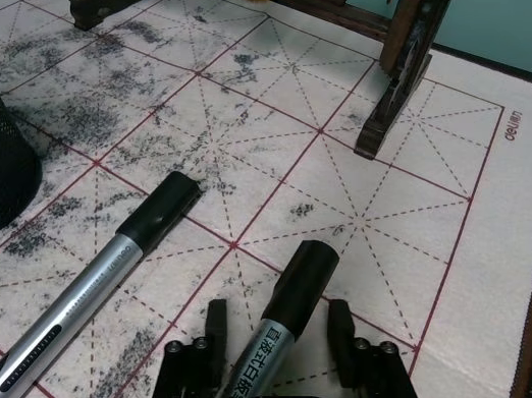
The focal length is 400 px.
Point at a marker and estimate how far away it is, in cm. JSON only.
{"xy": [11, 377], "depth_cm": 15.7}
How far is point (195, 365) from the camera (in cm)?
13.1
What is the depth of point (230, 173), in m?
0.240
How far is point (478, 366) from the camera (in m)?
0.176
